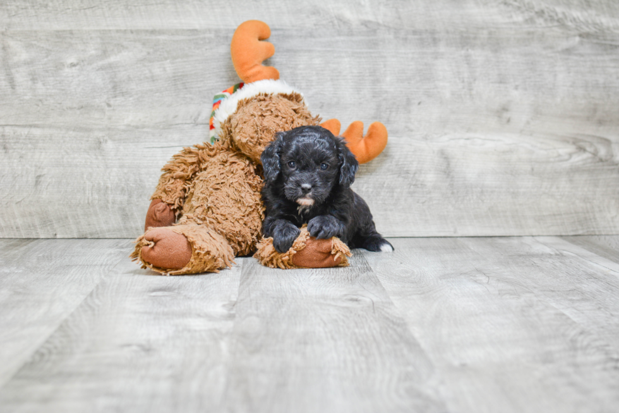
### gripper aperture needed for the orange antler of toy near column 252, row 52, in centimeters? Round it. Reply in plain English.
Measured across, the orange antler of toy near column 252, row 52 comes to 7cm.

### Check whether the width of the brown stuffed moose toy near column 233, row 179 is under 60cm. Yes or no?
Yes

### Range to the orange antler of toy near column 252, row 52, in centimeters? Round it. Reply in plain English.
Relative to the camera, the orange antler of toy near column 252, row 52 sits at a depth of 118cm.

